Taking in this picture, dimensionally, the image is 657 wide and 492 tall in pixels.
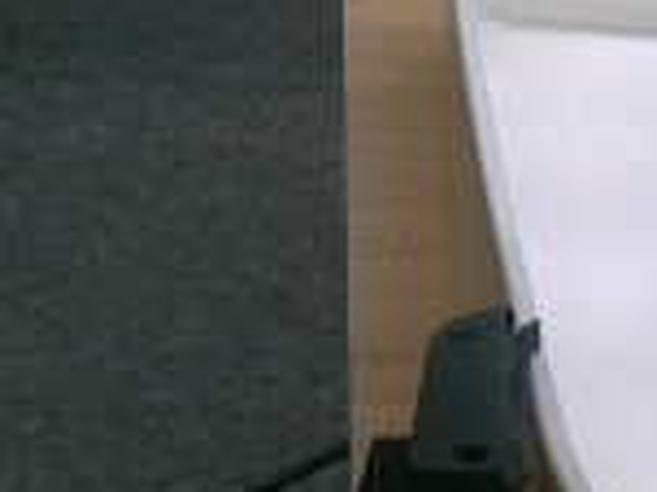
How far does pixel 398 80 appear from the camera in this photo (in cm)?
30.2

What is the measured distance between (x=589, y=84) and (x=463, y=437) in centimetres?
24.6

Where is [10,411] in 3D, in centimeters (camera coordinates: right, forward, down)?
(-29.2, 94.8, 15.9)

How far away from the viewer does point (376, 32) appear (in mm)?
320

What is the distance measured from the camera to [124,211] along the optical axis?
1141 millimetres

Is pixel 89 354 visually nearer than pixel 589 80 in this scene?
No

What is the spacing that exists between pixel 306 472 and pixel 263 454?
0.047m

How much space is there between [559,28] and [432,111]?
0.213 feet

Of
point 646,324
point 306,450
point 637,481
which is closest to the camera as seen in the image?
point 637,481

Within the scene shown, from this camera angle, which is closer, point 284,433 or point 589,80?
point 589,80

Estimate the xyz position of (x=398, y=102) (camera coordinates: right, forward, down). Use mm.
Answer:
(23, 295, -43)

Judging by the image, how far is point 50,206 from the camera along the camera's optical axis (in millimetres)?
1143

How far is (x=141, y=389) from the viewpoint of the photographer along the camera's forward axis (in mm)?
965

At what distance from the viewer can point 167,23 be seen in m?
1.404

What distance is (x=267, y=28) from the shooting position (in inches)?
55.25

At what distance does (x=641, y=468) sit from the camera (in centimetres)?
20.2

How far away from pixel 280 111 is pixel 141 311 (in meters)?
0.365

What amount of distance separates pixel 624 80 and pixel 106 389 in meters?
0.756

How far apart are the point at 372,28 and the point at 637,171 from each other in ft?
0.336

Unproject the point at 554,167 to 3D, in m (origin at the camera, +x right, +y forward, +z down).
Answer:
(0.067, 0.275, -0.023)

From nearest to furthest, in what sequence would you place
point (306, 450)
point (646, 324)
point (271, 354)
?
point (646, 324) < point (306, 450) < point (271, 354)

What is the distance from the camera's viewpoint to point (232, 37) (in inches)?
54.65

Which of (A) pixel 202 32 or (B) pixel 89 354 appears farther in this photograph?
(A) pixel 202 32
